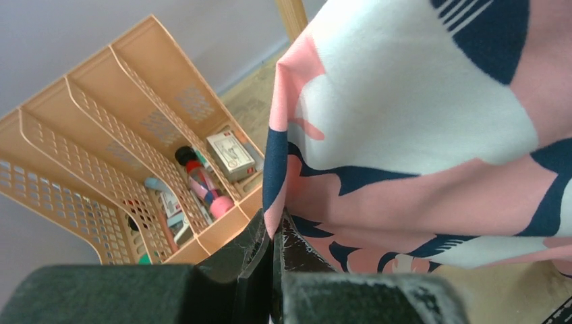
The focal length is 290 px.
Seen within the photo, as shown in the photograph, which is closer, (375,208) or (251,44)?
(375,208)

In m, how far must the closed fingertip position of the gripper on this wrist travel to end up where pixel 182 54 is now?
0.394

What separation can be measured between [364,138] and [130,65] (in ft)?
1.563

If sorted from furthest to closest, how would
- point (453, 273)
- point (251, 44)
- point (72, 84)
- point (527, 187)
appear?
point (251, 44) → point (72, 84) → point (453, 273) → point (527, 187)

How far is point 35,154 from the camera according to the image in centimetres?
46.7

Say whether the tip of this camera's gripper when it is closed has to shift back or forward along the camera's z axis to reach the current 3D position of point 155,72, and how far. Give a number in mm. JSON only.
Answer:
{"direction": "forward", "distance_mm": 349}

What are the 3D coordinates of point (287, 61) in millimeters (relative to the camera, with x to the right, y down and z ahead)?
(-1, -37, 103)

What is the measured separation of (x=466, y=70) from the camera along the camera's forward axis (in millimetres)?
102

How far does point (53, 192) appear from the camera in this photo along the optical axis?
49.0 cm

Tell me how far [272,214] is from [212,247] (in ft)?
1.269

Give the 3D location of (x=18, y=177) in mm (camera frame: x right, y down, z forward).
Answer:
(-422, 19, 445)

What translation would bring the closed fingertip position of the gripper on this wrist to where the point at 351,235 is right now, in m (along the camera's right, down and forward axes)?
(0.041, 0.014, 0.013)

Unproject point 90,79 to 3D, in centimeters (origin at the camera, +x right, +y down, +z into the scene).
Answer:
(-31.5, -13.3, 45.1)

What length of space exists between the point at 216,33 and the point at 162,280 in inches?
27.90

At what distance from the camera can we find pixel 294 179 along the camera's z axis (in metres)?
0.137

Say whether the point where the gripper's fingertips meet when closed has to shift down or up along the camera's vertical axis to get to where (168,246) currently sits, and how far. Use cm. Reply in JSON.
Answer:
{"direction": "down", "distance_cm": 12.5}

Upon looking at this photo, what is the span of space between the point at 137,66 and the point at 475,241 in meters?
0.518

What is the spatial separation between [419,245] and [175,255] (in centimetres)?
38.3

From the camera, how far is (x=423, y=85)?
0.105m

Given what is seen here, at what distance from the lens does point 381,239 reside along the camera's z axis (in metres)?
0.163

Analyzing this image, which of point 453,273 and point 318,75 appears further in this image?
point 453,273

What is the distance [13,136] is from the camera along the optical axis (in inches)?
17.19

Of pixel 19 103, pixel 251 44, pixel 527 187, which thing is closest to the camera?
pixel 527 187

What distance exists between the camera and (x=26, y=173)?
1.526 feet

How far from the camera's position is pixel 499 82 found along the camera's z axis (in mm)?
103

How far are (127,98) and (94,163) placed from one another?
13.1cm

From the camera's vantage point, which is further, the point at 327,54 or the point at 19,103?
the point at 19,103
